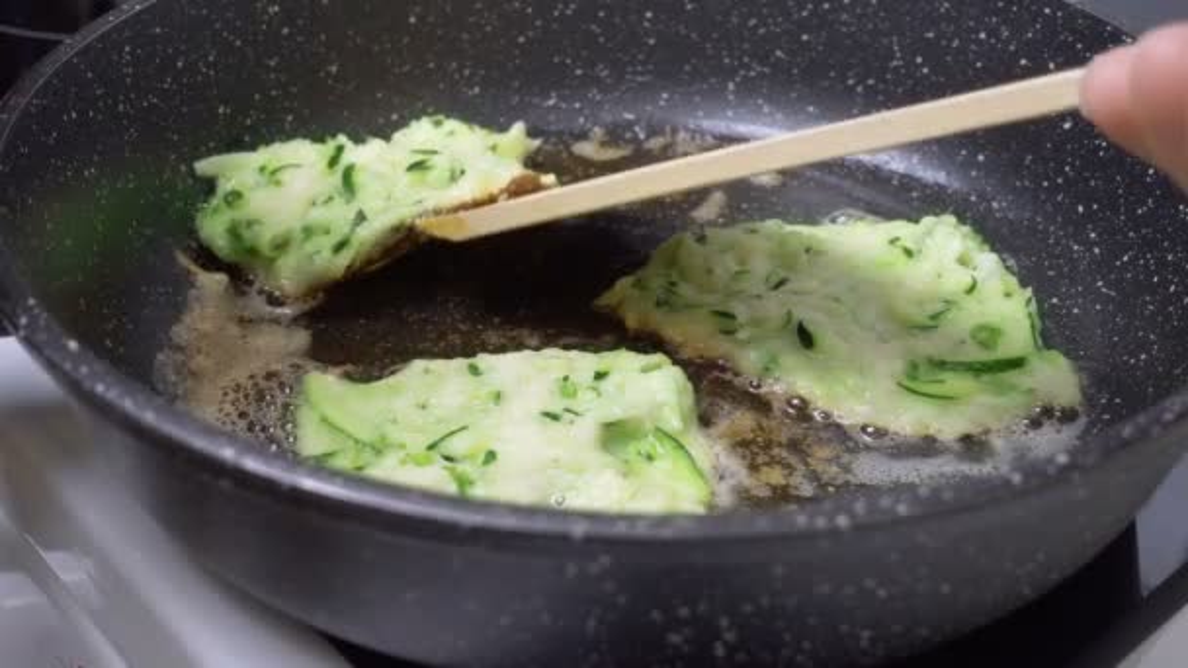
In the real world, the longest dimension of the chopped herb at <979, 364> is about 23 mm.
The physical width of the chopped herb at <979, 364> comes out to 3 mm.
